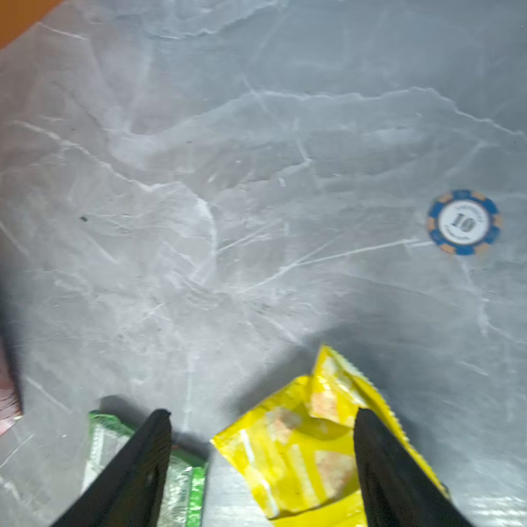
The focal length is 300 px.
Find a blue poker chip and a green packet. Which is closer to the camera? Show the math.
Blue poker chip: pixel (464, 221), depth: about 19.4 cm
Green packet: pixel (102, 442), depth: about 25.5 cm
Compare the depths: 19.4 < 25.5
Closer: blue poker chip
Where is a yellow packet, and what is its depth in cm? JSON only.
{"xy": [283, 447], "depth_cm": 16.7}
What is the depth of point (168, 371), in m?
0.26
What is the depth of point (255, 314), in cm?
23.7
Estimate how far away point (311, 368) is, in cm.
21.6
